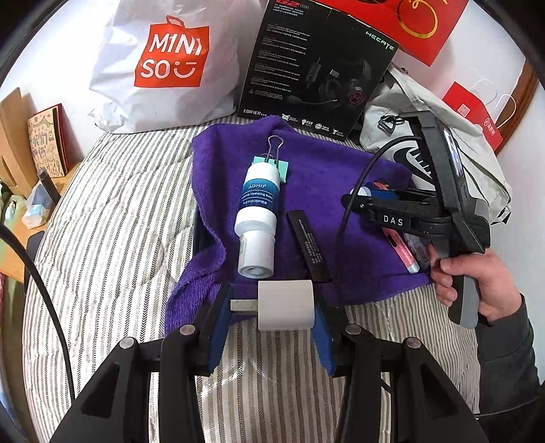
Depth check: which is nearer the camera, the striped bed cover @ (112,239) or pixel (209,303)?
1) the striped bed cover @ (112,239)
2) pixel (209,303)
2)
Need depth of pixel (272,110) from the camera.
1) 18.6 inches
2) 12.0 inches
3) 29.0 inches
2)
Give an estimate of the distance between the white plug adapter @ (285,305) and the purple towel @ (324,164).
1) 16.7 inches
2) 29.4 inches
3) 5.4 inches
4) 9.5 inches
4)
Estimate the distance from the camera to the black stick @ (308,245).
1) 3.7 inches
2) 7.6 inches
2)
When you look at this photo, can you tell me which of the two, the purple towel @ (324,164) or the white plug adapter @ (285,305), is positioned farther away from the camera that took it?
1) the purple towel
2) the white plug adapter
1)
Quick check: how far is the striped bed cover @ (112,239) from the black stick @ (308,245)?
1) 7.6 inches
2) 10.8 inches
1)
